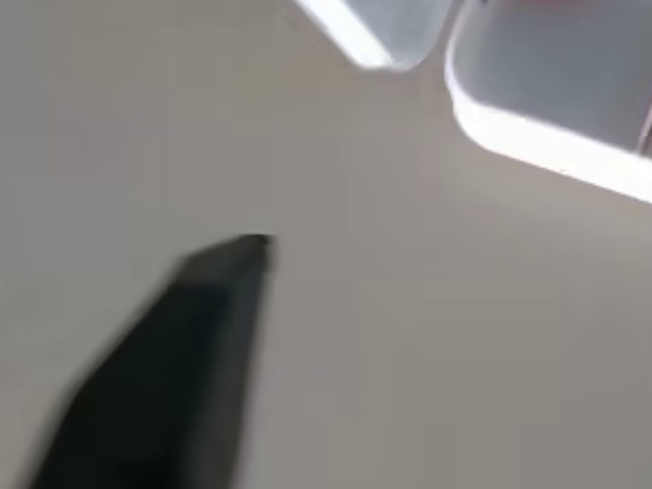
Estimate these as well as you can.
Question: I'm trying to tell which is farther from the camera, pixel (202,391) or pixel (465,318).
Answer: That's pixel (465,318).

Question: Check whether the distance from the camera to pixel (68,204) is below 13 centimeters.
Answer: no

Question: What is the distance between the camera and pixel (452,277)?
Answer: Maybe 20.3 centimeters.

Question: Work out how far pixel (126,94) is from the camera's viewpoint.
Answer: Maybe 24.1 centimeters.

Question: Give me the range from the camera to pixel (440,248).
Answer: It's about 20.6 centimeters away.

